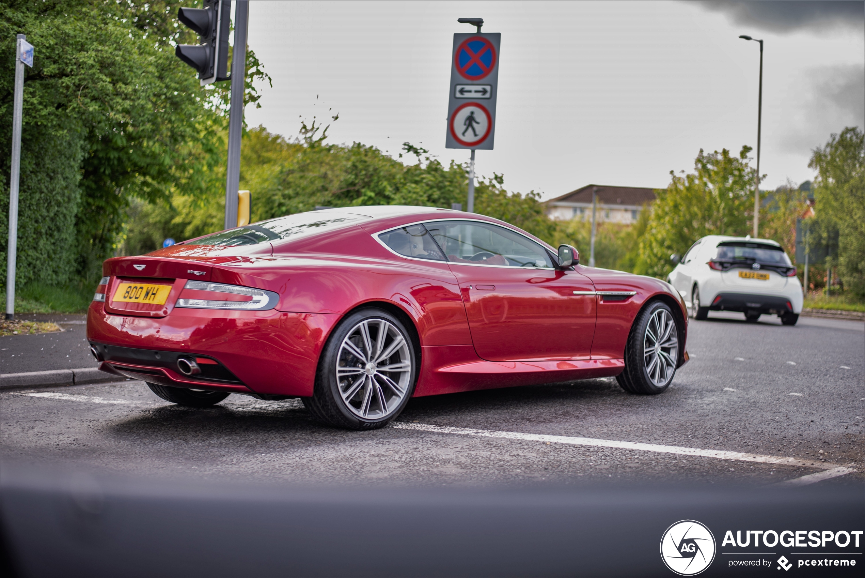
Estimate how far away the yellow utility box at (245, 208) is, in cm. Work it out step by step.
Endpoints: (244, 190), (243, 225)
Real size ≈ 38.7 cm
Apparent size = √((244 − 243)² + (225 − 190)²) = 35 px
Focal length ≈ 830 px
Distance = focal length × real size / apparent size = 830 × 38.7 / 35 = 917.7 cm
